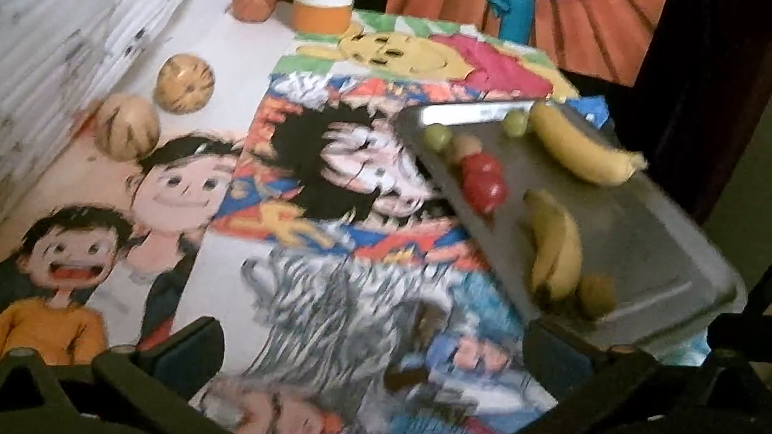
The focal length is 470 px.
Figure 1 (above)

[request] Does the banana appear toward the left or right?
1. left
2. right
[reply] 2.
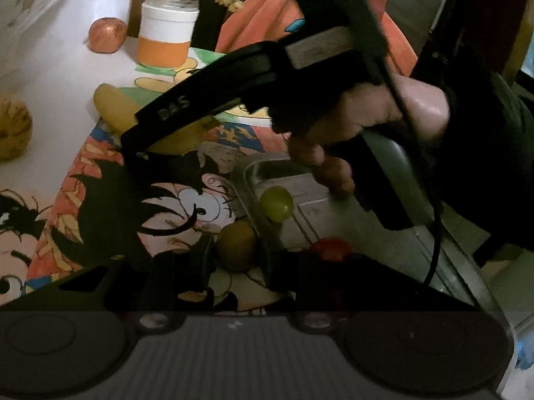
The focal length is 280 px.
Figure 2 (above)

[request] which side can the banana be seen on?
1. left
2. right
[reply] 1.
